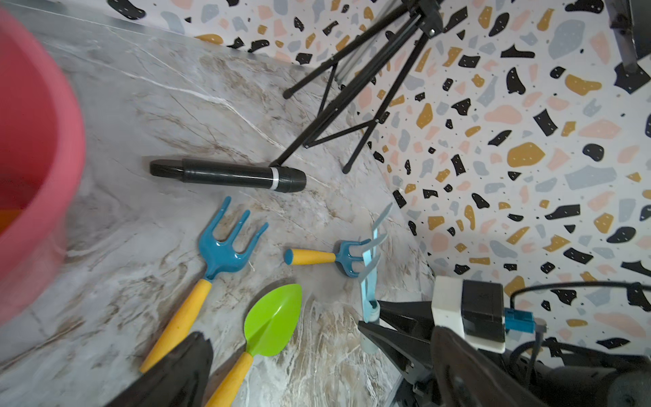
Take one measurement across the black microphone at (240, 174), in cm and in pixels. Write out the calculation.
True size ≈ 23.0 cm
Edges: (149, 165), (305, 181)
Size in the image = √((305 − 149)² + (181 − 165)²) = 157 px
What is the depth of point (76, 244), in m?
0.24
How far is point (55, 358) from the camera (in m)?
0.20
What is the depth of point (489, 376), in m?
0.07
